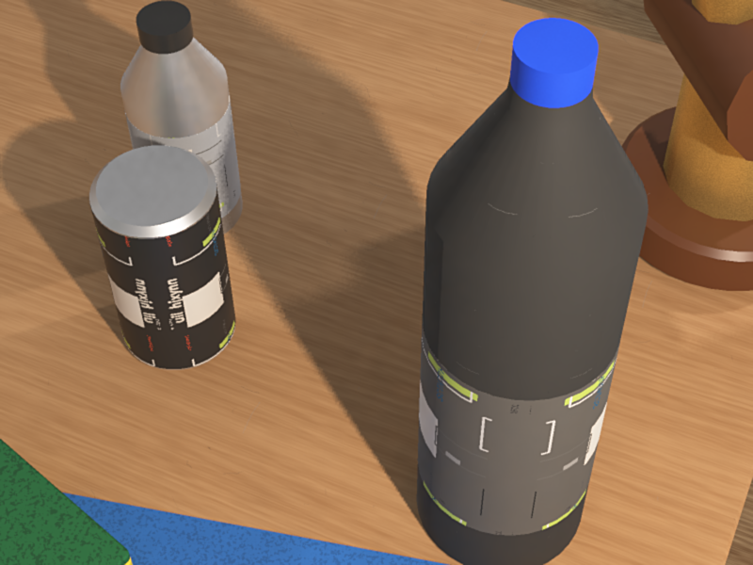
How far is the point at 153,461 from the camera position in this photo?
2.397ft

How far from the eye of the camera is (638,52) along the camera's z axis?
0.943 meters

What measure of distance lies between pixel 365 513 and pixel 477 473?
4.40 inches

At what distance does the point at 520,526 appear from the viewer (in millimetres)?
648

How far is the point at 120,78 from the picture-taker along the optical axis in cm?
92.9

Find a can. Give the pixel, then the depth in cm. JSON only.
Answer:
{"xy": [165, 255], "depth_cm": 68.9}

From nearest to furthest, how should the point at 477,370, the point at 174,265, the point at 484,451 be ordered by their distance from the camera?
the point at 477,370 < the point at 484,451 < the point at 174,265

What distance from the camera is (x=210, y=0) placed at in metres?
0.982

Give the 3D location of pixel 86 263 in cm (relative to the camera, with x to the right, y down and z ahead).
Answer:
(-17.8, -1.2, 82.2)

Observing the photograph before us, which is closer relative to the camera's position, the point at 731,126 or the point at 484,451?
the point at 484,451

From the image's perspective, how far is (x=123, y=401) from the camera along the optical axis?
2.480 feet

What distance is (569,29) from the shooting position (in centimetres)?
47.8

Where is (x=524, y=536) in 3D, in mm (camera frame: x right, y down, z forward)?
(72, 124, 656)

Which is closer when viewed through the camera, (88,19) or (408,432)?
(408,432)

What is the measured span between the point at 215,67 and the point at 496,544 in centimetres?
31.0

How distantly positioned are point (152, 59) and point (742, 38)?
315mm

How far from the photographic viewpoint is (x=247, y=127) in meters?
0.897

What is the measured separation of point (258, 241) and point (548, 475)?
28.8 centimetres
